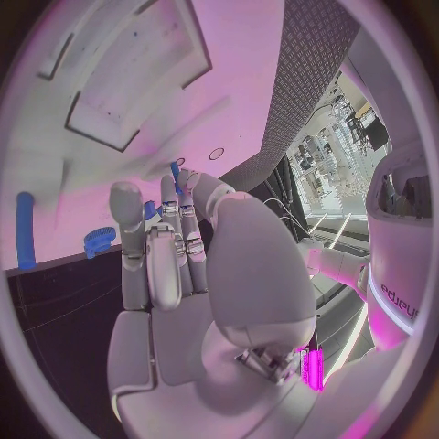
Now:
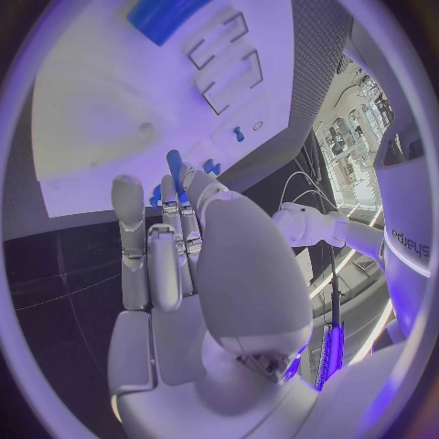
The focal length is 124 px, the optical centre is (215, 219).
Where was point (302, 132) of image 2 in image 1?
[275, 156]
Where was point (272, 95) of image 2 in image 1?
[240, 108]
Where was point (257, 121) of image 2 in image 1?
[216, 147]
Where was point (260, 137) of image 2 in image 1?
[222, 166]
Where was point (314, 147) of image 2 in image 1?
[286, 169]
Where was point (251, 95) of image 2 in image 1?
[199, 106]
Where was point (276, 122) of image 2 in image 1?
[245, 146]
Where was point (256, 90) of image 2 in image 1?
[210, 96]
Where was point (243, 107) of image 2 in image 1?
[188, 127]
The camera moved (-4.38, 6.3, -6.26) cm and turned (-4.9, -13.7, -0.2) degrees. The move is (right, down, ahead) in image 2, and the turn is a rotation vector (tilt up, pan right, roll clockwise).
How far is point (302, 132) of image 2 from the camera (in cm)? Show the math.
In image 1: (275, 156)
Lens distortion: too large to triangulate
Depth ≈ 31.9 cm
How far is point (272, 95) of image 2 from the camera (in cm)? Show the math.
In image 1: (240, 108)
Lens distortion: too large to triangulate
Depth ≈ 15.1 cm
